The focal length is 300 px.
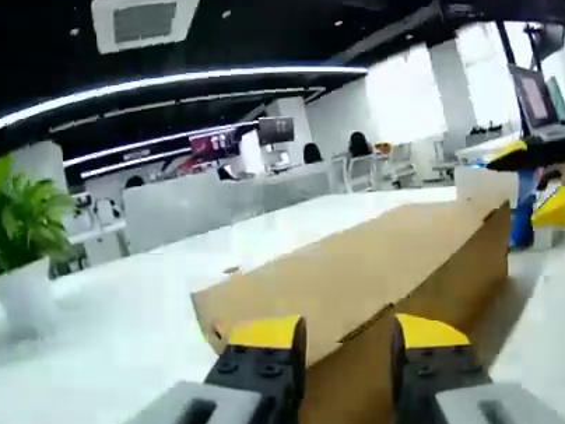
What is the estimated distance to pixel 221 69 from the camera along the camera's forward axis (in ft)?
12.71

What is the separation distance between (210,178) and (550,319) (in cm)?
126.4

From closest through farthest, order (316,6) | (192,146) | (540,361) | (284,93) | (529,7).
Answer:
(540,361) → (529,7) → (316,6) → (192,146) → (284,93)

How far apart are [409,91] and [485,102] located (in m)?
1.47

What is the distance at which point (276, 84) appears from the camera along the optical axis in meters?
5.31

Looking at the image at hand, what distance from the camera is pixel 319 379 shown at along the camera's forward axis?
12.4 centimetres

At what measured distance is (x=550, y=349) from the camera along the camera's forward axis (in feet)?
0.47

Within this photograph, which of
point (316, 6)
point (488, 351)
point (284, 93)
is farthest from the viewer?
point (284, 93)

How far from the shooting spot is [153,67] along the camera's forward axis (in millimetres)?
3273

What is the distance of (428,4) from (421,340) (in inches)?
180.58

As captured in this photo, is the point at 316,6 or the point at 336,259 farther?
the point at 316,6

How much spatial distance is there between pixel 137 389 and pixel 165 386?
36 millimetres

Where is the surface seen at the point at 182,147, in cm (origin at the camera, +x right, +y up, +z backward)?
(-217.9, 131.3, -596.0)

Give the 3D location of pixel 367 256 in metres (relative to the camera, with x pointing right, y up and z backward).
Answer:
(0.070, -0.038, -0.239)

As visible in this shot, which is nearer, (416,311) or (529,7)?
(416,311)

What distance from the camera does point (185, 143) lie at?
5.96 metres

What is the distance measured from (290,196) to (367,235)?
1.16 m

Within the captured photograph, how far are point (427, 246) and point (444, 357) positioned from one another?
0.16m

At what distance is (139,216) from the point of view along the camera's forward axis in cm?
111.4

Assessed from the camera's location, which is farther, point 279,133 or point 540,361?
point 279,133

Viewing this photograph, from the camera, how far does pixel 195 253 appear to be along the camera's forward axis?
0.84m

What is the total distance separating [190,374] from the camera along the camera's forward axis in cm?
27.0

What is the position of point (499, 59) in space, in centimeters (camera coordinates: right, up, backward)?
(331.2, 240.0, -321.7)
